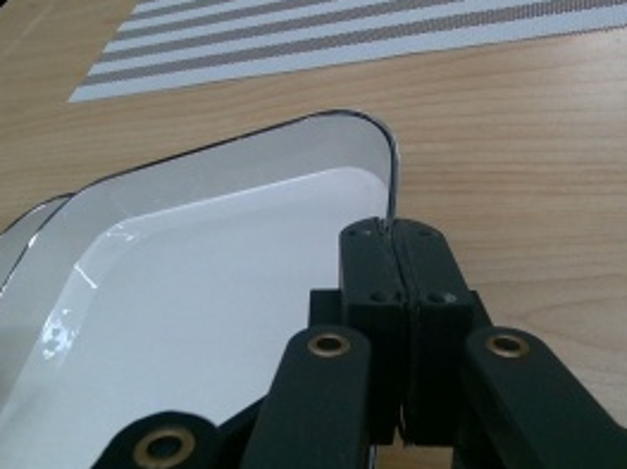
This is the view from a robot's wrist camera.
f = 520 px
Which one is closer to the lens, the spot at pixel (504, 236) or the spot at pixel (296, 63), in this image?
Answer: spot at pixel (504, 236)
How far off is the spot at pixel (473, 196) from whoever took this picture (cm)?
Answer: 17.6
Camera distance of the spot at pixel (513, 303) (cm)?
Answer: 14.9
